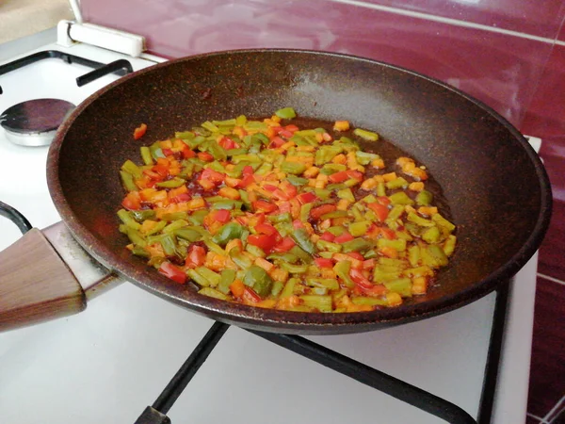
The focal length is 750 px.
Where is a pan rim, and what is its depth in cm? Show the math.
Position in the image: (281, 316)
Opposite edges: (58, 210), (533, 252)
Apparent span = √((533 − 58)² + (252 − 210)²) = 477 px
Real span ≈ 26.0 cm
Depth = focal length × real span / apparent span = 750 × 26.0 / 477 = 40.9 cm
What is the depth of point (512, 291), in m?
0.525
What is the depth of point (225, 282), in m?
0.501
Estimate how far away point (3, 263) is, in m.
0.439
